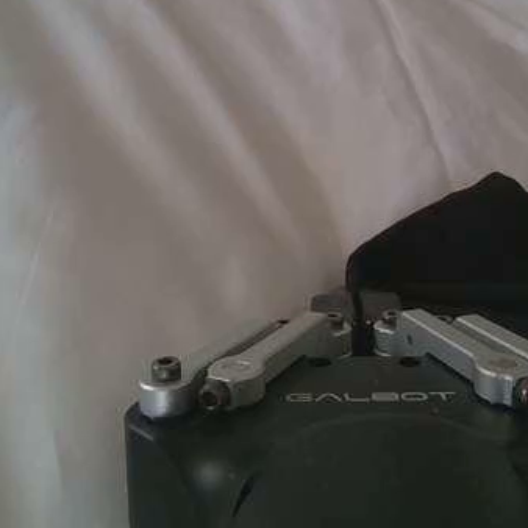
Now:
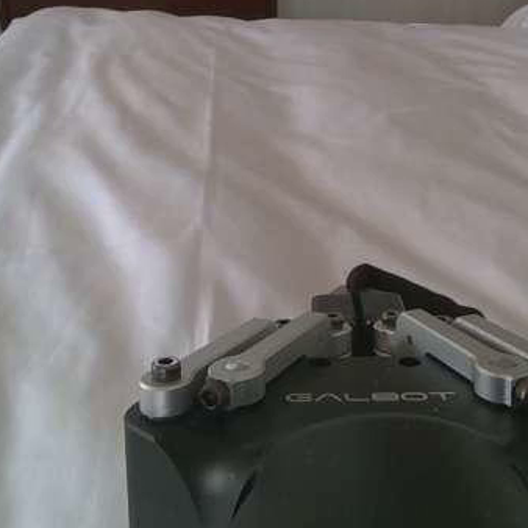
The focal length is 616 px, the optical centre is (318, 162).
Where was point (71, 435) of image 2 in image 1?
out of view
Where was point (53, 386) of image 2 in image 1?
out of view
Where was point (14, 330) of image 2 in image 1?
out of view
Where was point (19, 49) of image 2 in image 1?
out of view
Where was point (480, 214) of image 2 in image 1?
out of view
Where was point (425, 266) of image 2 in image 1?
out of view
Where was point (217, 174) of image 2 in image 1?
out of view
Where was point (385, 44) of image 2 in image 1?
out of view
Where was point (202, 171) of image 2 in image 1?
out of view
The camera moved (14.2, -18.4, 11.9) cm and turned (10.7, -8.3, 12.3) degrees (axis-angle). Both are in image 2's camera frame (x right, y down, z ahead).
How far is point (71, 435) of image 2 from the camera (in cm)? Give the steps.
Match in image 1: out of view, so can't triangulate
Depth by eye ≈ 30.8 cm
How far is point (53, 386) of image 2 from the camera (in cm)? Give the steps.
Match in image 1: out of view, so can't triangulate
Depth by eye ≈ 33.7 cm
